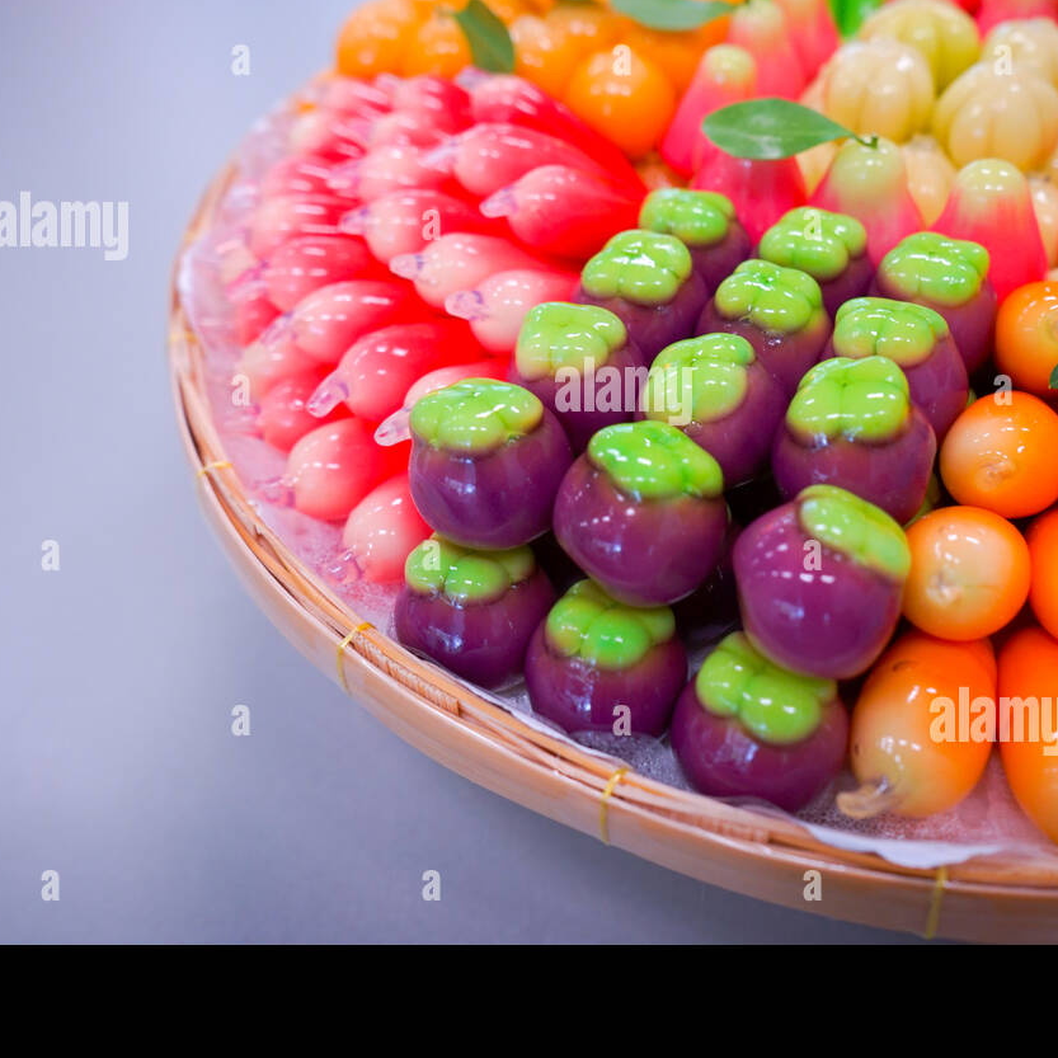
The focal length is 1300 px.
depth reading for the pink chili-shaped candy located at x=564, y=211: 225 mm.
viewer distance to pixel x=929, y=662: 180 mm.
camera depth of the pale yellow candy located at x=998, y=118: 247 mm.
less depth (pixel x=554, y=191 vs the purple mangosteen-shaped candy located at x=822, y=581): The purple mangosteen-shaped candy located at x=822, y=581.
